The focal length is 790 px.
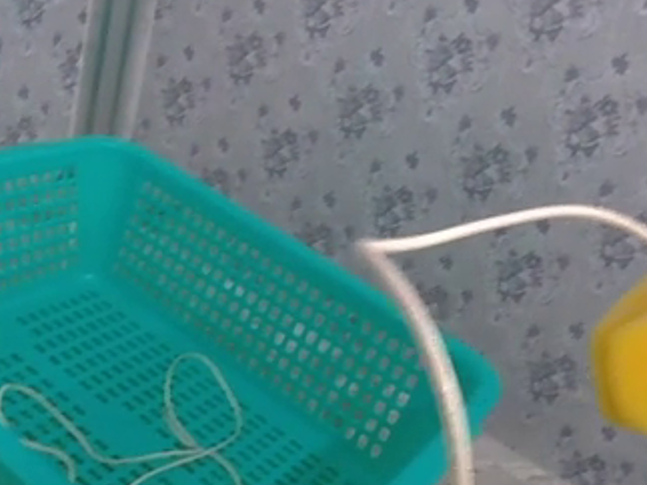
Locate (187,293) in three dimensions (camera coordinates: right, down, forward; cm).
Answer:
(-9.9, 3.7, 57.5)

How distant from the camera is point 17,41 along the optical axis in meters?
0.652

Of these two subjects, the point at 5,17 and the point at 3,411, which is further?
the point at 5,17

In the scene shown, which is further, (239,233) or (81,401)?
(239,233)

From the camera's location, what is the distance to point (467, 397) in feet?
1.499

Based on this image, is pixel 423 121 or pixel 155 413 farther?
pixel 423 121

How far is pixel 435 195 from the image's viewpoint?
632 mm

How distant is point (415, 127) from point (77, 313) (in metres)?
0.294

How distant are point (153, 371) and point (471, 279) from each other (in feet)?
0.861

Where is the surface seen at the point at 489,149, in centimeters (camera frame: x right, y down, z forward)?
(12.7, -7.1, 60.0)

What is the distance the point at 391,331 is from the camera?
494 millimetres

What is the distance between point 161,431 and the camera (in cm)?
49.1

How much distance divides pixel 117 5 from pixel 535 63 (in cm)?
37.3

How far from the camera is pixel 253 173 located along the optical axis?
2.337ft

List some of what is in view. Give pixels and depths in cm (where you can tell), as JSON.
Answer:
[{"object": "teal basket", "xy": [285, 321], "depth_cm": 53.5}, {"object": "thin pale cable", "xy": [195, 449]}]

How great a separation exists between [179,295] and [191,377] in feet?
0.223

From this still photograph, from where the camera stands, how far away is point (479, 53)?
1.916 feet

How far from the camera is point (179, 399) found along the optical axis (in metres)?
0.518
